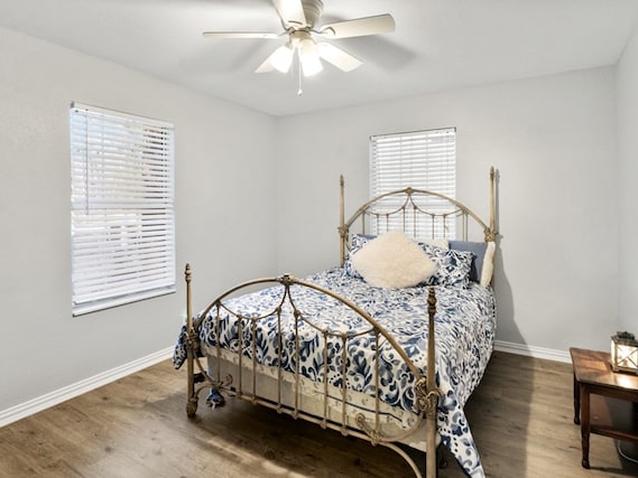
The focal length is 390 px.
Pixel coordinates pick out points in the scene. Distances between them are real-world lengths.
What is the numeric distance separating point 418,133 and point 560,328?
2196 millimetres

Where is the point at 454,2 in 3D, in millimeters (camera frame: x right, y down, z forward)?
(751, -1311, 2170)

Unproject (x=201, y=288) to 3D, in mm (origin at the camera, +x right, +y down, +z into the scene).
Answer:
(-1162, 486, 3826)

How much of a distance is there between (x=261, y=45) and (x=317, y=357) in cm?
212

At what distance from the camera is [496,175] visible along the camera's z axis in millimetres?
3593

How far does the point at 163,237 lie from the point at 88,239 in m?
0.67

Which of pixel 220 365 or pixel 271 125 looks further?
pixel 271 125

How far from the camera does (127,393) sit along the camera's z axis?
9.25 ft

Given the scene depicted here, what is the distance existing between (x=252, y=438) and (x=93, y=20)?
8.76ft

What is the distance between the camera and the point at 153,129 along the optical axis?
3.34 m

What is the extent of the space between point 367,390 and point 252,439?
2.80 feet

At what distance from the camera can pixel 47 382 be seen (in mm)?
2645

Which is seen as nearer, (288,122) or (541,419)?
(541,419)

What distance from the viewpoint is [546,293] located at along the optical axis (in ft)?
11.3

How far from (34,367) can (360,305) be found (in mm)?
2221

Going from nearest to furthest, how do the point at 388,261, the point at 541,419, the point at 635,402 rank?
the point at 635,402
the point at 541,419
the point at 388,261

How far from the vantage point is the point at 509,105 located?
11.5 feet

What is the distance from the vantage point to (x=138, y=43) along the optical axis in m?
2.64

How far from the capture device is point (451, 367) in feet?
6.14

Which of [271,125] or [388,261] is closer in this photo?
[388,261]

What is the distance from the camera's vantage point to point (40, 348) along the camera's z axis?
8.59ft

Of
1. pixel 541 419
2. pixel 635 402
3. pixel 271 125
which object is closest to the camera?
pixel 635 402

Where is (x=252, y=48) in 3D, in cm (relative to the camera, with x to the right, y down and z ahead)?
(-47, -135, 276)
